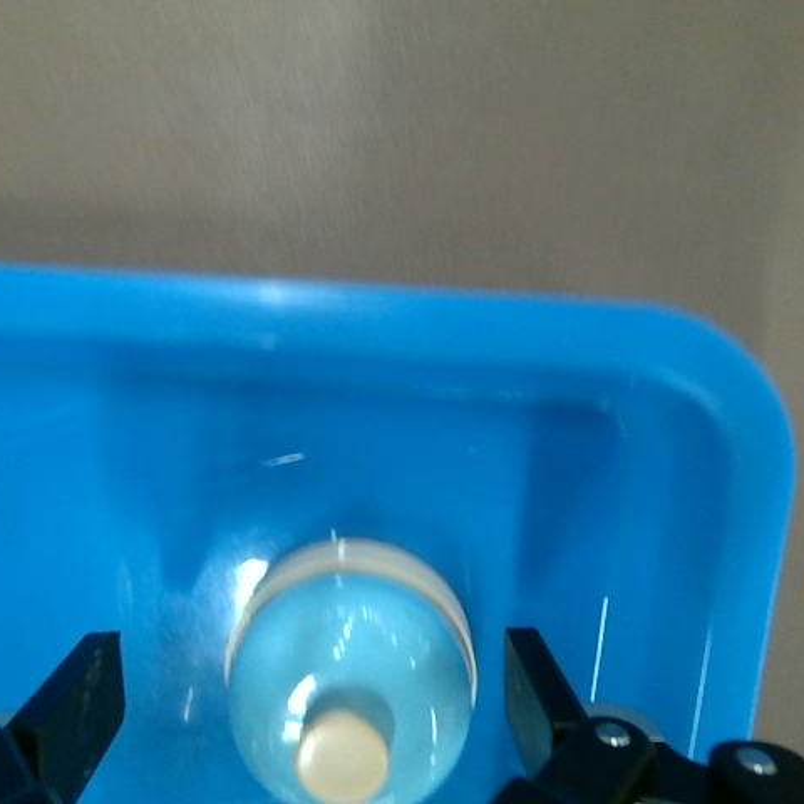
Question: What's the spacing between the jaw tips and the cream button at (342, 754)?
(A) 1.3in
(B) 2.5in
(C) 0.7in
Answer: (A) 1.3in

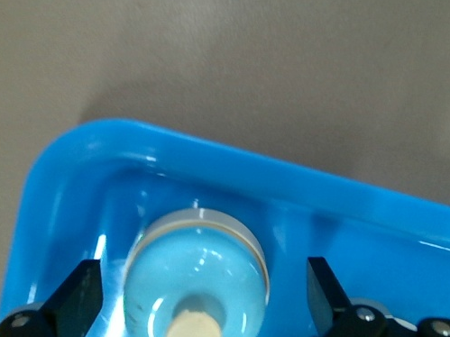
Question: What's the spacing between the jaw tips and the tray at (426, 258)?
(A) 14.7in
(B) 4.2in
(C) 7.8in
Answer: (B) 4.2in

